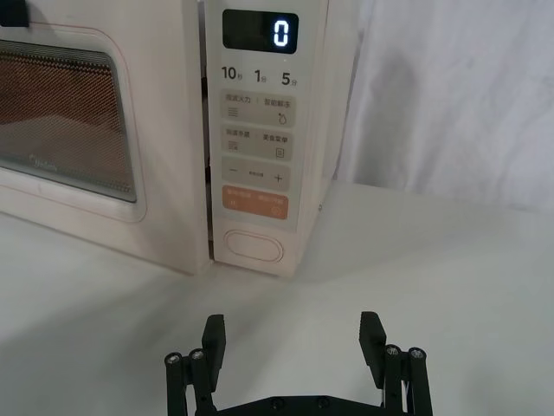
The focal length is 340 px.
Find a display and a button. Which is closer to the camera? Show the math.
Display: at (248, 30), depth ≈ 22.7 cm
Button: at (245, 244), depth ≈ 31.8 cm
Depths: 22.7 < 31.8
Closer to the camera: display
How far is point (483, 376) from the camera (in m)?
0.262
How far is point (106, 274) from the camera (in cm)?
33.0
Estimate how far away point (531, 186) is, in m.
0.548
